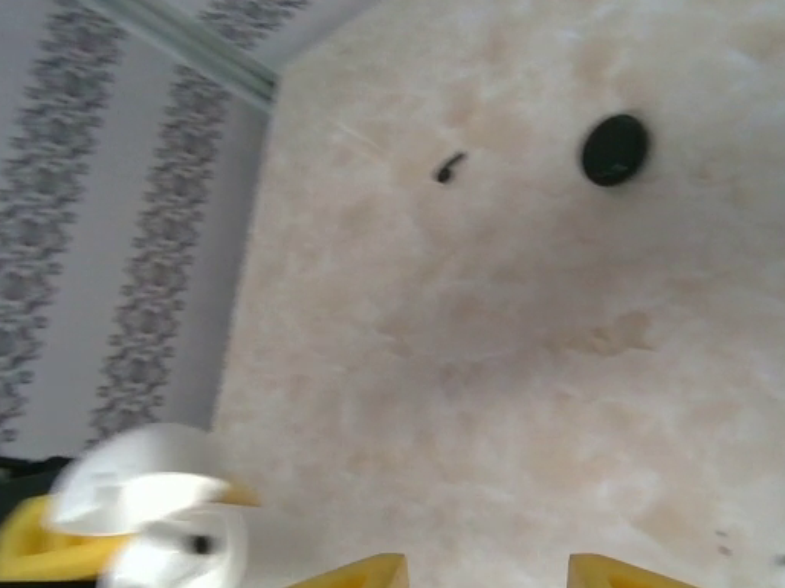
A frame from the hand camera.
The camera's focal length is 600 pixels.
If the black disc were pushed straight toward the lid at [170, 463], which way would it move from the camera's view, left or right?

Left

Where would the lid land, bottom or top, once the image is given a quarter-turn clockwise?

Top

In pixel coordinates with the origin at the top-left and y increasing downward, which has the larger y value: the black disc or the lid?

The lid

Hooking the black disc and towing it rightward across the picture would take it which way, away from the centre or toward the centre?

Away from the centre

